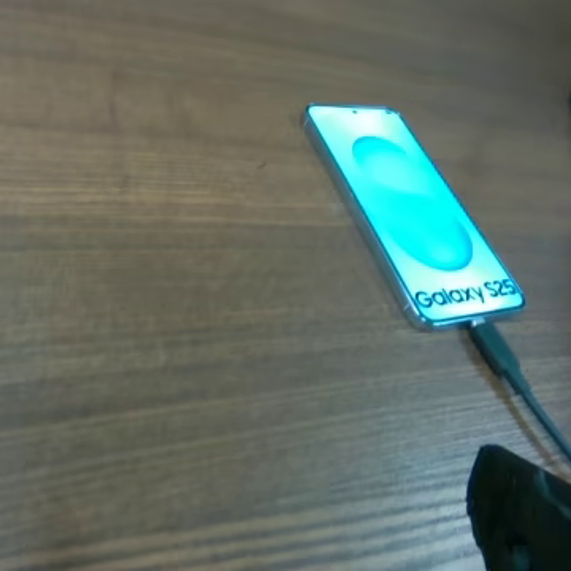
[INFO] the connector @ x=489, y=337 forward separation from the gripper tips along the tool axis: 13.0 cm
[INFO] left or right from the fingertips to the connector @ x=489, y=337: Right
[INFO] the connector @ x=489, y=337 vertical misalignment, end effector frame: Down by 5.1 cm
